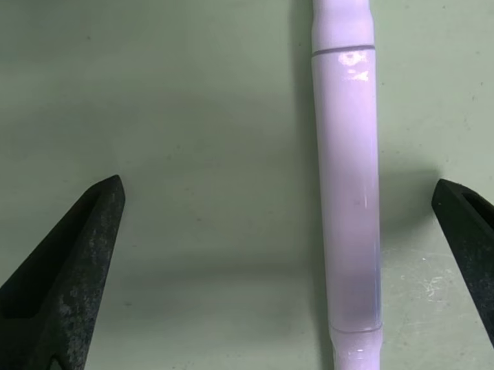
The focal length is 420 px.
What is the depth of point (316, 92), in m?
0.116
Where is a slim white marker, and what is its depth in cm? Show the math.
Pixel: (352, 195)
Opposite edges: (320, 196), (379, 194)
Size in the image = √((379 - 320)² + (196 - 194)²) = 59 px
Real size ≈ 1.7 cm
Distance from the camera = focal length · real size / size in the image = 420 · 1.7 / 59 = 12.1 cm
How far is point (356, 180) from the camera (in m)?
0.118
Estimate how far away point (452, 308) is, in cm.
14.1
